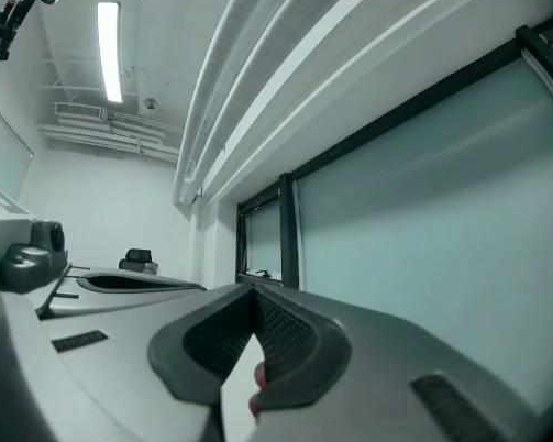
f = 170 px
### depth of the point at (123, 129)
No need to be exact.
~1.76 meters

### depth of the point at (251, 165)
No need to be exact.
~1.30 meters

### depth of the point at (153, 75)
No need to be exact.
~1.34 meters

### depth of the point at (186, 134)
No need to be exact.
~1.03 meters

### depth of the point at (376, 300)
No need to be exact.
~0.76 meters

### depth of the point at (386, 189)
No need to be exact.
~0.78 meters

